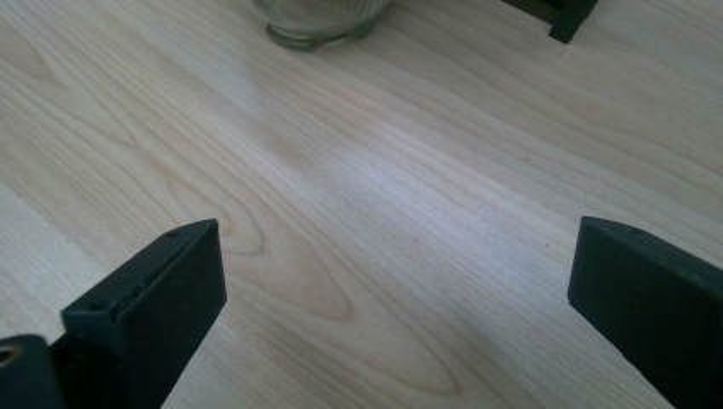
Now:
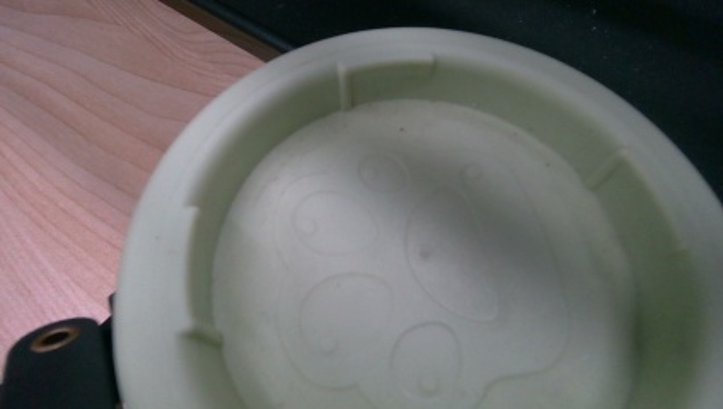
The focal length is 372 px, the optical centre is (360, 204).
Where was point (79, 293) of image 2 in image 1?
out of view
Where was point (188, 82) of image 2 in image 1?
out of view
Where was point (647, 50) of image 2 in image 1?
out of view
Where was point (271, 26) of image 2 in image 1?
out of view
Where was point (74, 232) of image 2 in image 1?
out of view
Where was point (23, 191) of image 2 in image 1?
out of view
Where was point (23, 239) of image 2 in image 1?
out of view
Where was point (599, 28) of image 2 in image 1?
out of view
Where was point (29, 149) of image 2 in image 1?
out of view
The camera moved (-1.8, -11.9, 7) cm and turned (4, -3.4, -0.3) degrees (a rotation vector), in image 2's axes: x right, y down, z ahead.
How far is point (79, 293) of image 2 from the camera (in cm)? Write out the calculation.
Match in image 1: out of view, so can't triangulate
Depth by eye ≈ 11.8 cm
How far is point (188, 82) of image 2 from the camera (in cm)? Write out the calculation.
Match in image 1: out of view, so can't triangulate
Depth by eye ≈ 16.2 cm
